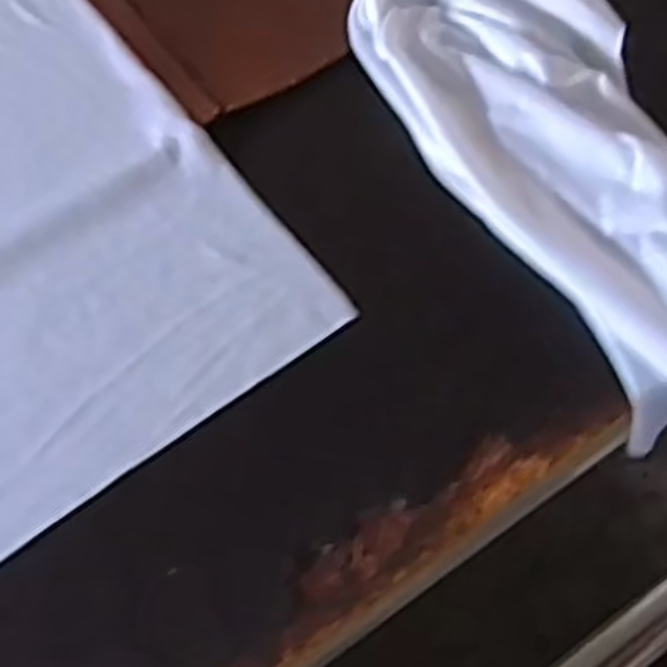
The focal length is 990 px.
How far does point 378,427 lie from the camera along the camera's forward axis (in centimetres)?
56.8

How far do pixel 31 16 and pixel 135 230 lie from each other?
230mm

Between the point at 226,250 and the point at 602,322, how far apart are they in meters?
0.244

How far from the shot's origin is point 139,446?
0.589 meters

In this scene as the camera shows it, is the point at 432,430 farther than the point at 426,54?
No

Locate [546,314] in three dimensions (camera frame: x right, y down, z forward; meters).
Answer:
(0.128, -0.012, 0.584)

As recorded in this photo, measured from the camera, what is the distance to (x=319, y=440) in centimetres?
56.9

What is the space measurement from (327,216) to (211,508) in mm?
200

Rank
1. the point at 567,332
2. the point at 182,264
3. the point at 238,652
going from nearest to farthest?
1. the point at 238,652
2. the point at 567,332
3. the point at 182,264

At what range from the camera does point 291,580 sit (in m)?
0.533

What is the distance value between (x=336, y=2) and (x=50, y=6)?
0.741 feet

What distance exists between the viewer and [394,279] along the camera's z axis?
0.606m

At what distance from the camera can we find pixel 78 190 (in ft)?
2.236

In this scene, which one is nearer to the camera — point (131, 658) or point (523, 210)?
point (131, 658)

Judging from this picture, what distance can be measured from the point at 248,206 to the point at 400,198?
0.333 ft

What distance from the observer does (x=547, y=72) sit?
25.65 inches

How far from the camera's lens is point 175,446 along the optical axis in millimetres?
586

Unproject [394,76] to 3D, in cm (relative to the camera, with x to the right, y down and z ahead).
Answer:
(4.2, -17.8, 67.6)

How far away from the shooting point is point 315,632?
520mm

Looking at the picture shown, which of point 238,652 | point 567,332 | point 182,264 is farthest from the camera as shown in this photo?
point 182,264

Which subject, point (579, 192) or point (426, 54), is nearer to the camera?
point (579, 192)

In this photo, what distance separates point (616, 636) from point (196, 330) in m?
0.302

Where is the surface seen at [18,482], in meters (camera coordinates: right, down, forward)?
(-0.179, 0.084, 0.587)
